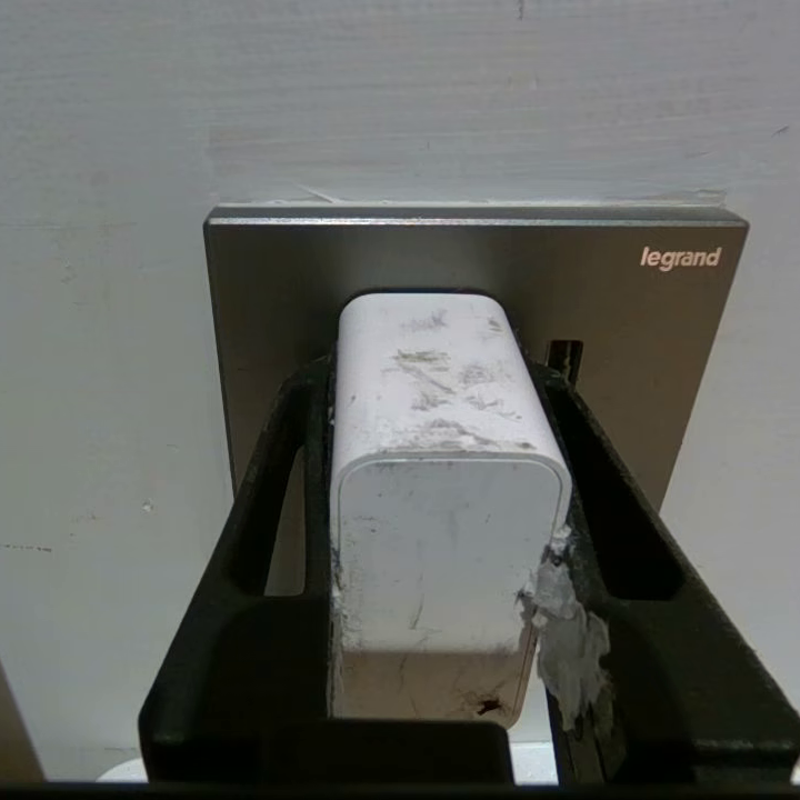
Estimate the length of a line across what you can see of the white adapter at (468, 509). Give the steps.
True span ~ 3.0 cm
Edges: (329, 502), (566, 514)
Apparent span = sqrt((566 - 329)**2 + (514 - 502)**2) = 237 px
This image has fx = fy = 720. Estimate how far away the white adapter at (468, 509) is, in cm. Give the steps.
Distance from the camera = focal length * true span / apparent span = 720 * 3.0 / 237 = 9.1 cm
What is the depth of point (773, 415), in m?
0.14
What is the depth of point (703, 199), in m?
0.12
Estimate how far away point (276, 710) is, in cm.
6.7
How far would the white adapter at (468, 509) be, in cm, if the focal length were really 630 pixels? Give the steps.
Distance from the camera = focal length * true span / apparent span = 630 * 3.0 / 237 = 8.0 cm
